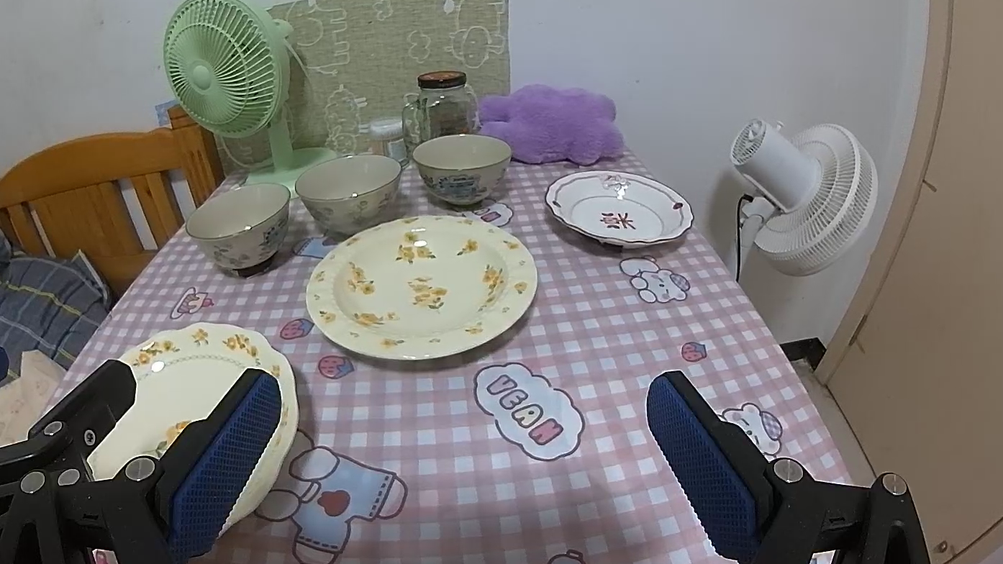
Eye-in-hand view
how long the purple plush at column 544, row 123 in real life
It's about 21.0 centimetres long.
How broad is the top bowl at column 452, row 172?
I'd say 10.0 centimetres.
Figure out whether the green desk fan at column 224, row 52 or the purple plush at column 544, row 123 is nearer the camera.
It looks like the green desk fan is nearer.
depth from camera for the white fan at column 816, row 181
About 55.3 centimetres from the camera.
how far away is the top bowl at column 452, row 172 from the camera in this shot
Roughly 49.1 centimetres.
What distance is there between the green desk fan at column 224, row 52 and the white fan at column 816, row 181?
It's about 89.0 centimetres.
